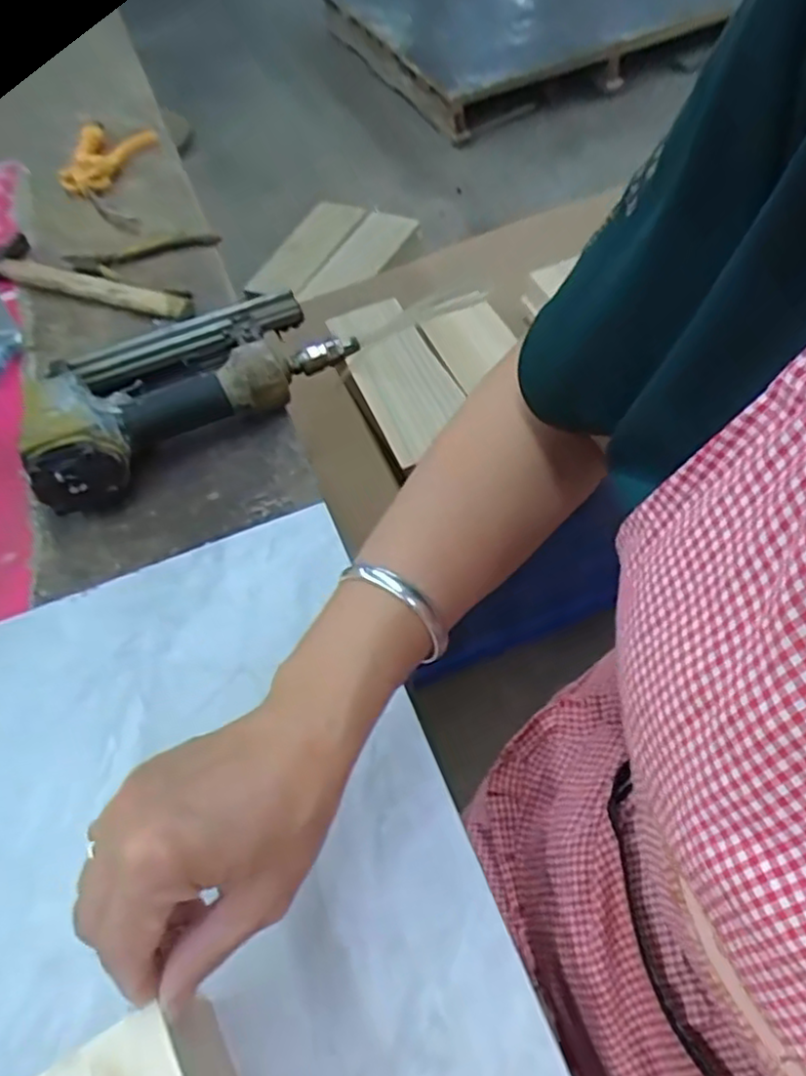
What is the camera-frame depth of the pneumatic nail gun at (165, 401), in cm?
54.5
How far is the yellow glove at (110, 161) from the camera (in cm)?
78.7
